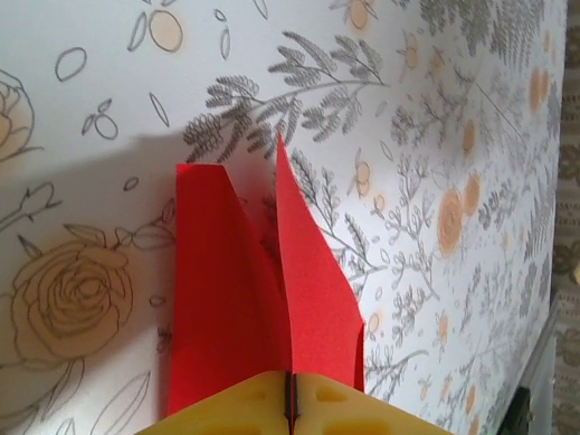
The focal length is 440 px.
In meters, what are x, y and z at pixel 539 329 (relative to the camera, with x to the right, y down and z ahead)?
(0.310, 0.139, 0.537)

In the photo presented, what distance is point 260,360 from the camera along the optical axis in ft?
0.407

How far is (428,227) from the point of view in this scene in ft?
0.780

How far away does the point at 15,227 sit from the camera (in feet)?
0.270

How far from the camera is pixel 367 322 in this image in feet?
0.636

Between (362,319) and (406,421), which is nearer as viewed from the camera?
(406,421)

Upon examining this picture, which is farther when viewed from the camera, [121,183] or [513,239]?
[513,239]

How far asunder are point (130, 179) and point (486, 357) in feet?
1.146

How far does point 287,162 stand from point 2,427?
9.7 cm

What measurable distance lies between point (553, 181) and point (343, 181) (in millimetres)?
451

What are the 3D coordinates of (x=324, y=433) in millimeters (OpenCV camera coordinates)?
(5, 33, 66)

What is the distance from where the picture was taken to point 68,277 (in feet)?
0.298

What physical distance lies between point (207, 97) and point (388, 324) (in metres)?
0.145

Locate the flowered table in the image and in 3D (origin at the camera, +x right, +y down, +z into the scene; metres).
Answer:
(34, 102), at (-0.049, -0.022, 0.083)

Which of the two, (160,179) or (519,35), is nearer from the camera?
(160,179)

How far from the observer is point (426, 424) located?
0.219ft

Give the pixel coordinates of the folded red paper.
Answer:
[245,280]

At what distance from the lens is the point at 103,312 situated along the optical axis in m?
0.097

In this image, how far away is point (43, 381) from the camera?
0.088 meters
